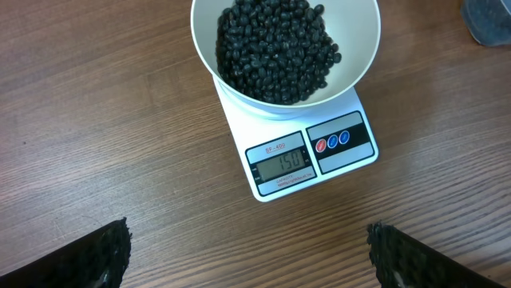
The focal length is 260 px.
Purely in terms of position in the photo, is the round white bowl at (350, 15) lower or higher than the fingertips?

Higher.

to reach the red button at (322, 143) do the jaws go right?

Yes.

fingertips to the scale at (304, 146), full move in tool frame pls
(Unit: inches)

right: 2.1 / down: 2.3 / forward: 7.5

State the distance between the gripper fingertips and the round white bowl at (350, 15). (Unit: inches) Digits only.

10.0

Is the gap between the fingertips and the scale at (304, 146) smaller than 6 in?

No.

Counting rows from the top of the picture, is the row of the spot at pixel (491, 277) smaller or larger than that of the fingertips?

Larger.

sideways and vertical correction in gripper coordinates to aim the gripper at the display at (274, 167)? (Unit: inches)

right: 0.8 / down: 3.0

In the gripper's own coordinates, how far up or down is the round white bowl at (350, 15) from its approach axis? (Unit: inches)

up: 2.9

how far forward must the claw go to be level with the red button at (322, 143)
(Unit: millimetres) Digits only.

193

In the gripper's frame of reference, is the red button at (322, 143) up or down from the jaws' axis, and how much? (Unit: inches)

down: 2.2

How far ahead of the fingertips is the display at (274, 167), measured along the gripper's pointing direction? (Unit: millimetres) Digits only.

177

